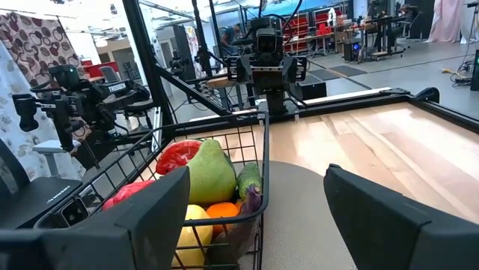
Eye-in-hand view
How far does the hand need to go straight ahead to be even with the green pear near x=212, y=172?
approximately 20cm

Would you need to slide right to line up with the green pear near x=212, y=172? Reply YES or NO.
NO

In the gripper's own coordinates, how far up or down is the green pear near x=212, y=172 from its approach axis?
down by 11cm

